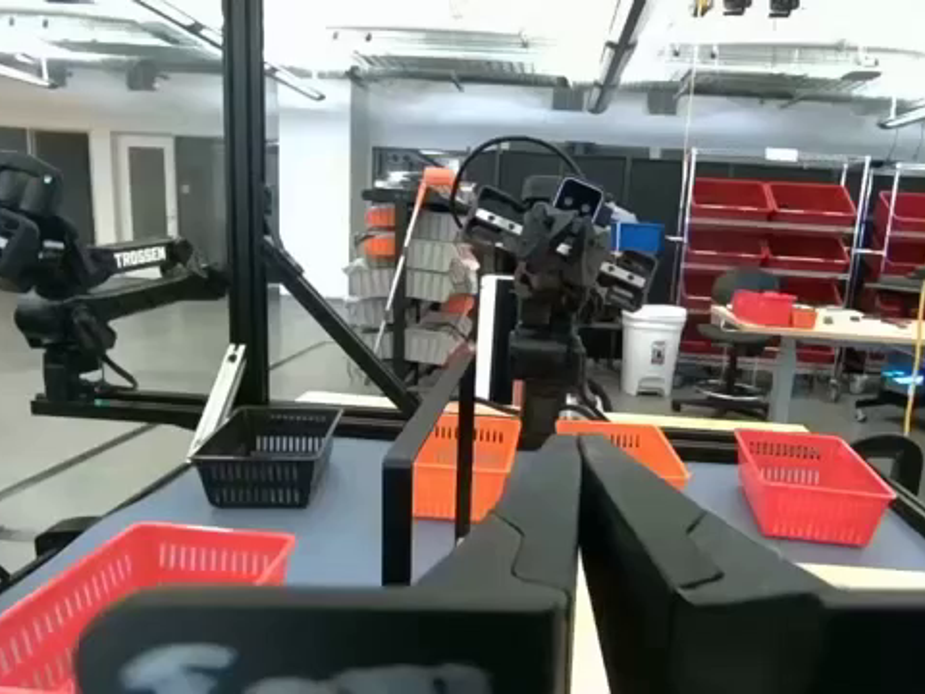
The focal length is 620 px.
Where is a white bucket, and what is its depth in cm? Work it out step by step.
Pixel: (654, 324)
Opposite edges: (651, 389), (654, 305)
Apparent size = sqrt((654 - 651)^2 + (389 - 305)^2) = 84 px
Actual size ≈ 57.5 cm
Distance = focal length * actual size / apparent size = 620 * 57.5 / 84 = 424.4 cm
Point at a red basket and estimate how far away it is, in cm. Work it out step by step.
Pixel: (812, 203)
Opposite edges: (774, 201), (855, 206)
Apparent size = sqrt((855 - 774)^2 + (206 - 201)^2) = 81 px
Actual size ≈ 53.3 cm
Distance = focal length * actual size / apparent size = 620 * 53.3 / 81 = 408.0 cm
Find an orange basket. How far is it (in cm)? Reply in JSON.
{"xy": [496, 440], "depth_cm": 67.8}
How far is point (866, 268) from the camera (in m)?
4.155
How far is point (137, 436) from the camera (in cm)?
313.5
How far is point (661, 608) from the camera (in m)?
0.062
